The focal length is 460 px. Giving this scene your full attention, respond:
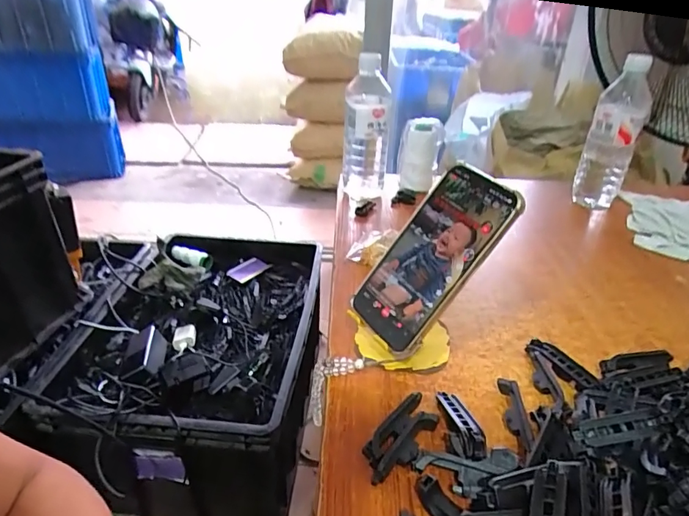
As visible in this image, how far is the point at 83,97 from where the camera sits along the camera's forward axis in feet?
7.190

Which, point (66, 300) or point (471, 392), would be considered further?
point (66, 300)

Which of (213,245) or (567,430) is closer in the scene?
(567,430)

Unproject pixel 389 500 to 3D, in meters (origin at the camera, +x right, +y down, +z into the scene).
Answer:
(0.031, 0.167, 0.318)

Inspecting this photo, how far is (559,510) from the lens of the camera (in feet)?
0.899

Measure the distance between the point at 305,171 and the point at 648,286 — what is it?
180.9 cm

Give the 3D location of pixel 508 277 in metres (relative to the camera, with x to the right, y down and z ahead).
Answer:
(0.199, 0.024, 0.559)

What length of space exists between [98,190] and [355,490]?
2472 mm

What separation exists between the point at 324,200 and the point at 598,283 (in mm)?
1665

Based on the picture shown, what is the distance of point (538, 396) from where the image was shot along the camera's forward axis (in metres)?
0.406

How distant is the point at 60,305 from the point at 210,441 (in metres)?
0.421

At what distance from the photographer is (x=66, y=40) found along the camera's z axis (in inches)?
82.10

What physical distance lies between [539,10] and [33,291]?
156.5cm

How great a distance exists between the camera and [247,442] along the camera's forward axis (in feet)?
2.352

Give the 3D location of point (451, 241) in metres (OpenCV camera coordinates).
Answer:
(0.092, -0.015, 0.399)

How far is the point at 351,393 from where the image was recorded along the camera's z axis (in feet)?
1.303

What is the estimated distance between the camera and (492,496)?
0.954 ft

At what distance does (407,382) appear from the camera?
41.4 cm

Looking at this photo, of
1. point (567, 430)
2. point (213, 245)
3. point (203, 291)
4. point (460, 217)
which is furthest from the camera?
point (213, 245)

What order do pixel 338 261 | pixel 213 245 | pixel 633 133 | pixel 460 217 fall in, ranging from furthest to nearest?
1. pixel 213 245
2. pixel 633 133
3. pixel 338 261
4. pixel 460 217

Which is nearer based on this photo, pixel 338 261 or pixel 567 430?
pixel 567 430

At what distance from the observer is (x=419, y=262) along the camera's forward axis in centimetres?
40.8

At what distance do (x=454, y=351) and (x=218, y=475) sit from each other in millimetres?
780
